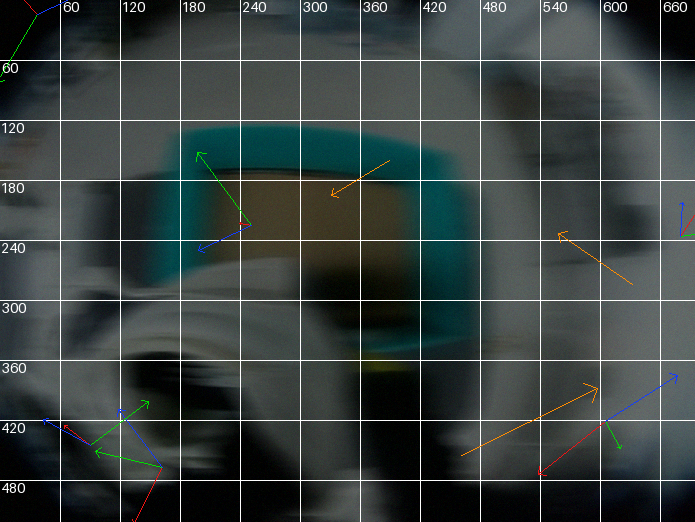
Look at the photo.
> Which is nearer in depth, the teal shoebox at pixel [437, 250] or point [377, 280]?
teal shoebox at pixel [437, 250]
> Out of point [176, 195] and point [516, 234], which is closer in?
point [176, 195]
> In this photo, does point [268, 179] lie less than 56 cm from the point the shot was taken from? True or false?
true
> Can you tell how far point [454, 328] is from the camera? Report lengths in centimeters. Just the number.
30.7
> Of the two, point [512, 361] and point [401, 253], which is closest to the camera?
point [401, 253]
